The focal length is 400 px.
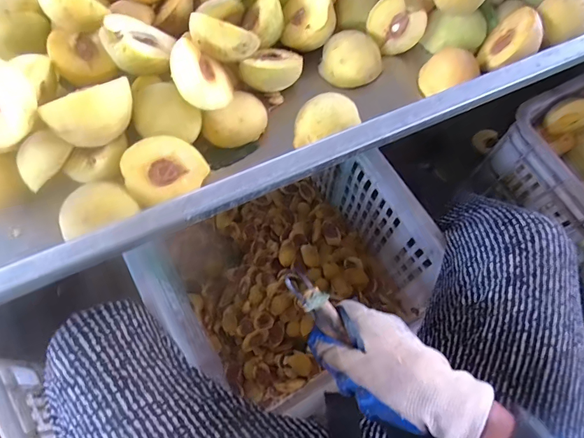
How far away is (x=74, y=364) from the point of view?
1.087 ft

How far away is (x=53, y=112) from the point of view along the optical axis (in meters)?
0.31

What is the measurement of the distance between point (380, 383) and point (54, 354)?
279mm

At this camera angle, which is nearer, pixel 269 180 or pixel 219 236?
pixel 269 180

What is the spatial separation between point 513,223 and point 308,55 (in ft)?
0.92

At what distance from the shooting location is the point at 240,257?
0.72 metres

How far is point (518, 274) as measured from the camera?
37.0cm

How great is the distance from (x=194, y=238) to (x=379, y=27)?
18.38 inches

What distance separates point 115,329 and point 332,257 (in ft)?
1.30

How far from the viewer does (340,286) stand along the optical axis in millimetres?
640

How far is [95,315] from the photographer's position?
1.176 feet

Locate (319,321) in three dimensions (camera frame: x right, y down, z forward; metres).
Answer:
(0.024, 0.088, 0.340)

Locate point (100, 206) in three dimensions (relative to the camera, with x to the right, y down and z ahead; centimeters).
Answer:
(-16.1, -1.0, 33.3)

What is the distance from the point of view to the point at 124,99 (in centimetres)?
34.4

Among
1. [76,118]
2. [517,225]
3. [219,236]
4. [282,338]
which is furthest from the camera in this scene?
[219,236]

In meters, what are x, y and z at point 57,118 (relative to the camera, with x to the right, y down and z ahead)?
(-0.186, -0.079, 0.312)

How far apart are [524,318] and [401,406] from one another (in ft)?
0.51

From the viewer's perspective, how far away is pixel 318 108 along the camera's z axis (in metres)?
0.39

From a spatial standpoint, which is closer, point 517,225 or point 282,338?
point 517,225

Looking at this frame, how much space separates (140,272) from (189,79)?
253 mm

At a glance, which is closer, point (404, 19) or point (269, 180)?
point (269, 180)

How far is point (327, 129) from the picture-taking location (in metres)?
0.39

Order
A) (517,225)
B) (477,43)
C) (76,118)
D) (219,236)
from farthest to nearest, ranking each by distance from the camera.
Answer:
(219,236) → (477,43) → (517,225) → (76,118)
